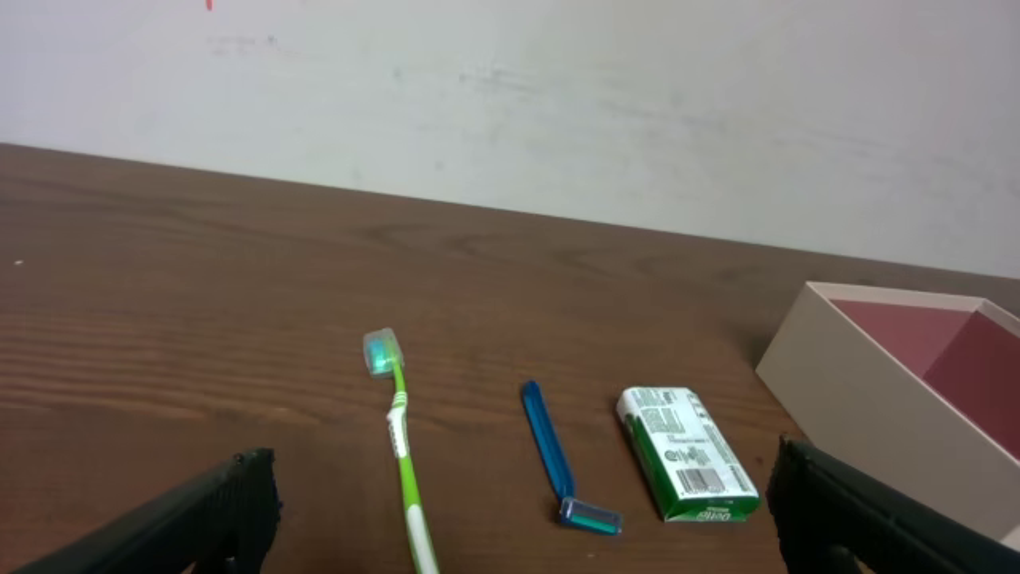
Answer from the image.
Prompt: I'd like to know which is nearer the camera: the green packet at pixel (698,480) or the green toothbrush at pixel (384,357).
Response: the green packet

